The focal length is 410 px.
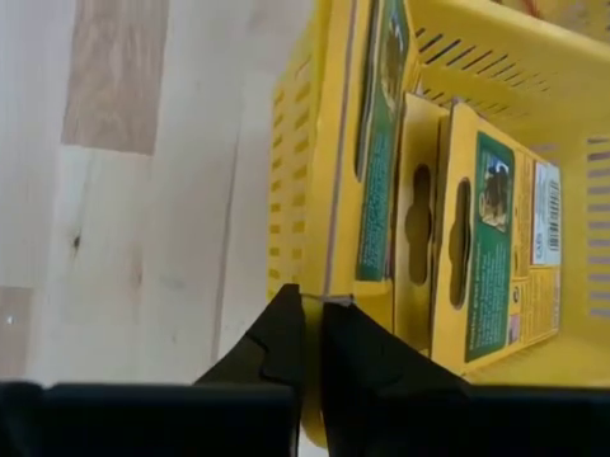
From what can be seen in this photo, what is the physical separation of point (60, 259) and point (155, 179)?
62 mm

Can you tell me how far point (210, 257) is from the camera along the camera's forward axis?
0.217 metres

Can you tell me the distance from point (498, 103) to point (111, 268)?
0.208 metres

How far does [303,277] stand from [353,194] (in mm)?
23

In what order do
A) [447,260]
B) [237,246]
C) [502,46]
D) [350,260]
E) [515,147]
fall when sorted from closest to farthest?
[350,260]
[447,260]
[502,46]
[515,147]
[237,246]

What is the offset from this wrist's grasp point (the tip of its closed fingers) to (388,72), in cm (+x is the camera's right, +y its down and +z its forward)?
(2.4, -6.5, 1.4)

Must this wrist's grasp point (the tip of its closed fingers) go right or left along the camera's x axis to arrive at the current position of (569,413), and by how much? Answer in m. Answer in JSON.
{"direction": "right", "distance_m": 0.022}

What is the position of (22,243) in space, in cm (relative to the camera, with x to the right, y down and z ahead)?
(-13.9, 0.7, 19.0)

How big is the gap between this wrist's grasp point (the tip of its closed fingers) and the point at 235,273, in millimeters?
118

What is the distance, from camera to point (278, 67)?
230 mm

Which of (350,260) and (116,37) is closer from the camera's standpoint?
(350,260)

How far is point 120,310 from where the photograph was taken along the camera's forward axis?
203 millimetres

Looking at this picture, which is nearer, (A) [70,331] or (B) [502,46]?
(B) [502,46]

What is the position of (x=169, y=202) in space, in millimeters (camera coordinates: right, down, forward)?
(-71, -14, 212)

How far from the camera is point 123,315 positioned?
20.3 cm

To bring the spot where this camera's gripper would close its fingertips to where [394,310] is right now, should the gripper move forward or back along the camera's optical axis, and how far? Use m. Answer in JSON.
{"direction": "forward", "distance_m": 0.033}

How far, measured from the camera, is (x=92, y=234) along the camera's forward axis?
0.200 metres

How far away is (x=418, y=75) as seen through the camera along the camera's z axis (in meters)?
0.181

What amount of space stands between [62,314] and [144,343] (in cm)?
4.3

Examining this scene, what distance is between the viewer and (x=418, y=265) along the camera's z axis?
0.498 ft

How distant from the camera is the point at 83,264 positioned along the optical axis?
0.650 ft

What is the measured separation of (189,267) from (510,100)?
0.587ft

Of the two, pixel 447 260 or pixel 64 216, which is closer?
pixel 447 260

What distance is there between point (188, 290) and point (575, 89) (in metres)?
0.208

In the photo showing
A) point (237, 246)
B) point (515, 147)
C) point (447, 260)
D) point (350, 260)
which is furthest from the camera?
point (237, 246)

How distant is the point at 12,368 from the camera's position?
18.7 cm

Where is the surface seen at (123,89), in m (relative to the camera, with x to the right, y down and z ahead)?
(-0.094, -0.072, 0.206)
